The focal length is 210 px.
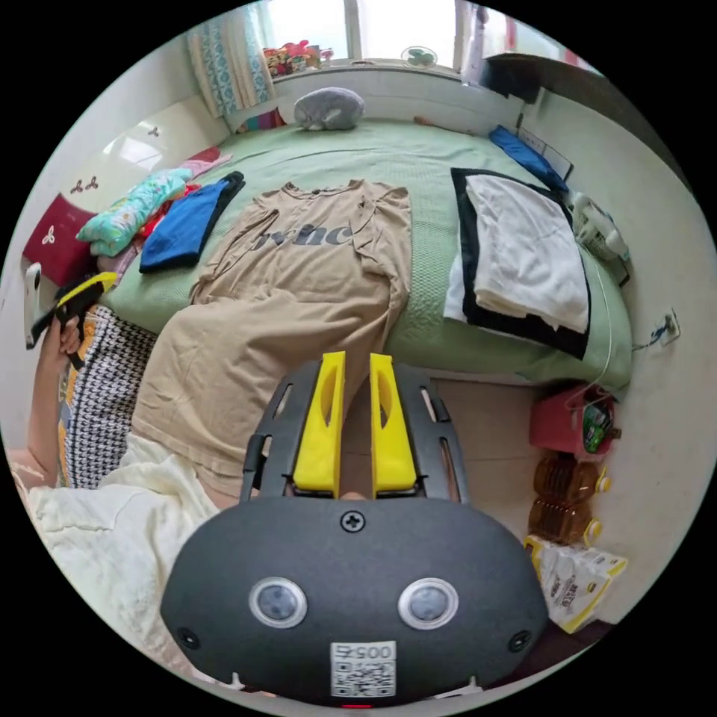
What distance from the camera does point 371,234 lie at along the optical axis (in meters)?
0.374

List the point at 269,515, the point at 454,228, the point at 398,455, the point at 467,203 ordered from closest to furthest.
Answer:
the point at 269,515 < the point at 398,455 < the point at 467,203 < the point at 454,228

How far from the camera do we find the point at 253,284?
14.22 inches

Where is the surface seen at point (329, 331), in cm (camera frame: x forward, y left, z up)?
(32.9, 4.7, 5.0)

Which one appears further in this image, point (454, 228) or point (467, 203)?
point (454, 228)

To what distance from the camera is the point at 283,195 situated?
45.6 centimetres

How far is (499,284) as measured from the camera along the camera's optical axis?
0.234 meters

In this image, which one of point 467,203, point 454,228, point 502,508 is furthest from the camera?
point 502,508

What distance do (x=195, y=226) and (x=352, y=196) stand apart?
441mm

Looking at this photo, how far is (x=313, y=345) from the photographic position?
1.053ft

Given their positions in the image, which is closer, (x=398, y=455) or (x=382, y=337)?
(x=398, y=455)

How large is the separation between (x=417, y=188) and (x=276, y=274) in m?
0.424

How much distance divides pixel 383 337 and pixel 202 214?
2.040ft

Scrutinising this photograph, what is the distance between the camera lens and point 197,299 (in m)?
0.376

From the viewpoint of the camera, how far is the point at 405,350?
0.366 m

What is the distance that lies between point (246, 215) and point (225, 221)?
0.066 meters

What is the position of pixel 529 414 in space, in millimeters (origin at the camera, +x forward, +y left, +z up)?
(727, -758, -229)

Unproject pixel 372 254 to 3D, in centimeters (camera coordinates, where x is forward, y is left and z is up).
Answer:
(35.5, -2.4, 20.1)

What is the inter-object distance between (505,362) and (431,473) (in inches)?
15.43

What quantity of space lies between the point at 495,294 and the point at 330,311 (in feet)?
0.842

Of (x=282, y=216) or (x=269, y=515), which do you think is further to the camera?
(x=282, y=216)

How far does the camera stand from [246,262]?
38.1cm

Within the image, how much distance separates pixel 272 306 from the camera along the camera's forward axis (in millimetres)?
336
